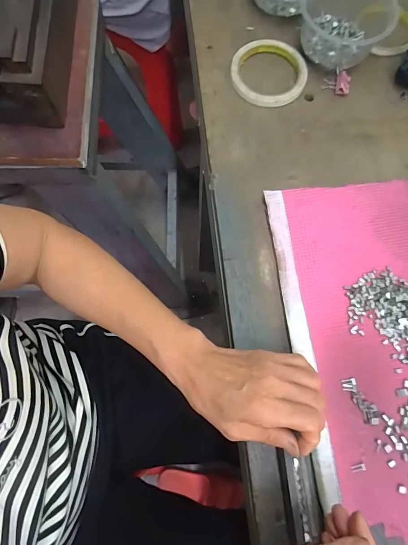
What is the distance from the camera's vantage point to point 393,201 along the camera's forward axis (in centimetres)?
40.1

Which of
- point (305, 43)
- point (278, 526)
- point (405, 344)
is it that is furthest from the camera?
point (305, 43)

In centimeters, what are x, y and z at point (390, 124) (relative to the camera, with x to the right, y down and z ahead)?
(24.0, -19.0, 44.9)

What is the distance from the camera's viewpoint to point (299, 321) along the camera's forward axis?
0.36 metres

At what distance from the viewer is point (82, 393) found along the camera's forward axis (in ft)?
1.37

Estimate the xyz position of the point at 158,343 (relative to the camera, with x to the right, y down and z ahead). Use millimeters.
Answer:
(-41, 64, 317)

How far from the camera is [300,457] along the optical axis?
0.31m

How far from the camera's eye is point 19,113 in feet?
1.48

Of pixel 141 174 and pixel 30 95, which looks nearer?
pixel 30 95

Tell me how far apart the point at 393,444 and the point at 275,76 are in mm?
444

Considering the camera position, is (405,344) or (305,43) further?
(305,43)

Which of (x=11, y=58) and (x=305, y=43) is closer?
(x=11, y=58)

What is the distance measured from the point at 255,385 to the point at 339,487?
0.452ft

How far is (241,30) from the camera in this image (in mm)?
470

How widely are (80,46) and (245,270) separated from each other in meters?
0.40

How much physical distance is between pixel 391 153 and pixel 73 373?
0.48 m

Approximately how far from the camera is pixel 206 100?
0.45m

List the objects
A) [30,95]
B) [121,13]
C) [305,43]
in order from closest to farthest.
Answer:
[30,95]
[305,43]
[121,13]

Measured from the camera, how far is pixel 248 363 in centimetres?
31.0

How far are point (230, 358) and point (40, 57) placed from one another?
39.4 cm

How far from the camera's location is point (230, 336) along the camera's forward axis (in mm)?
371

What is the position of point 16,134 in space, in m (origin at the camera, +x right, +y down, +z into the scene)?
(-0.250, -0.184, 0.467)

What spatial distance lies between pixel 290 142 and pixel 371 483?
37.3 cm
